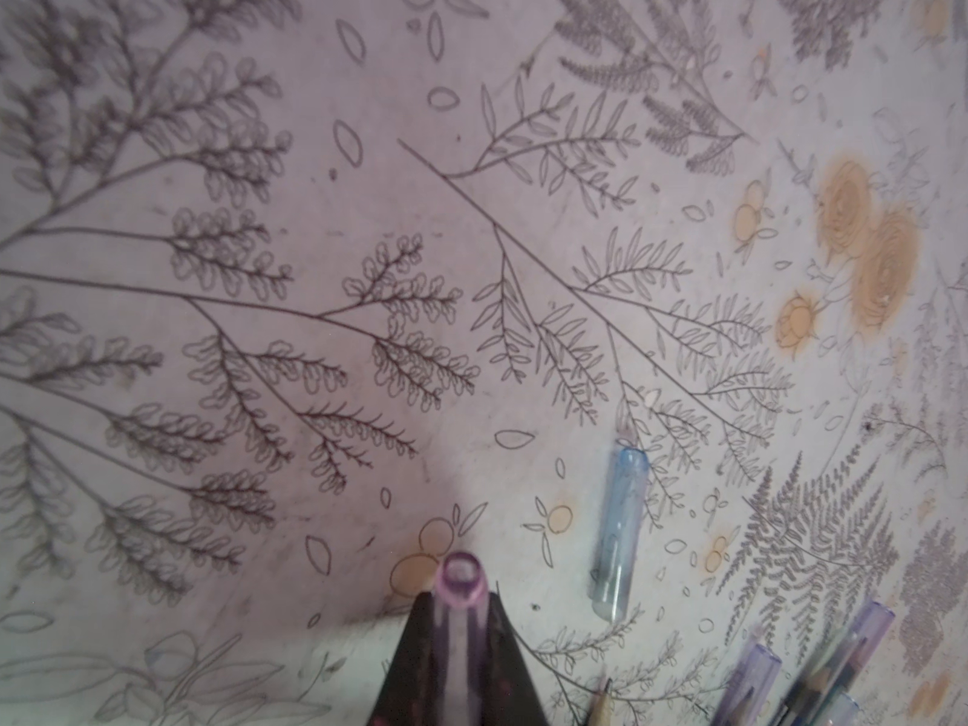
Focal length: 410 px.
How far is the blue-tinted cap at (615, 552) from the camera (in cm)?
11.7
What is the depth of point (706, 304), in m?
0.116
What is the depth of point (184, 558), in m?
0.073
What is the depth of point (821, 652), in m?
0.198
